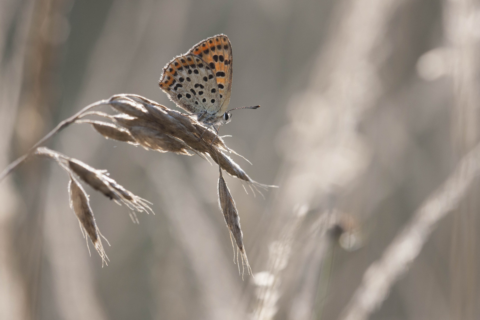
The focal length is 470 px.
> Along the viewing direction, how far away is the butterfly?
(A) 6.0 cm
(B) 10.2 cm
B
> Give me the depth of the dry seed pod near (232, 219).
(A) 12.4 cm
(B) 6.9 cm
B
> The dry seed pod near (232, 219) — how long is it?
1.7 cm
